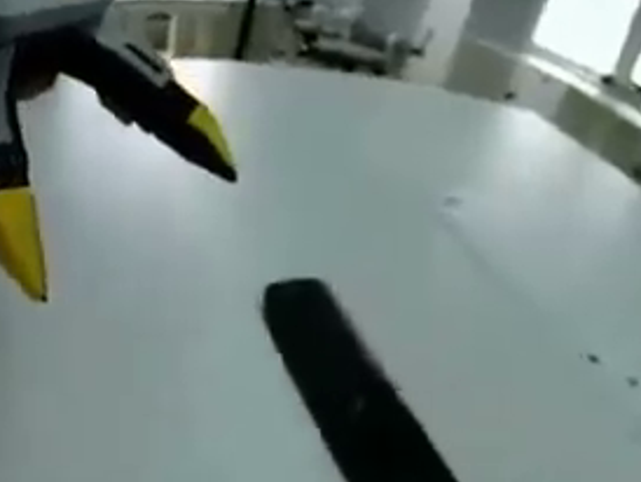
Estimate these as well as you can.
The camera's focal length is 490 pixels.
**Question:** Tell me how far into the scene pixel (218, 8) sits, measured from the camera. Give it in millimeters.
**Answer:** approximately 1950 millimeters

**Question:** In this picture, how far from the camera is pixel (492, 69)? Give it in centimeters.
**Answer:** approximately 334.5 centimeters

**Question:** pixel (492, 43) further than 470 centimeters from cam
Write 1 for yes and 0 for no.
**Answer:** 0

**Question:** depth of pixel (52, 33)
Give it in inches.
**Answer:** approximately 8.3 inches

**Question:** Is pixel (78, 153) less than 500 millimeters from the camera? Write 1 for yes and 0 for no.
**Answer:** 1

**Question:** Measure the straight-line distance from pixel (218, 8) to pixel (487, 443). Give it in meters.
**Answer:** approximately 2.132 meters

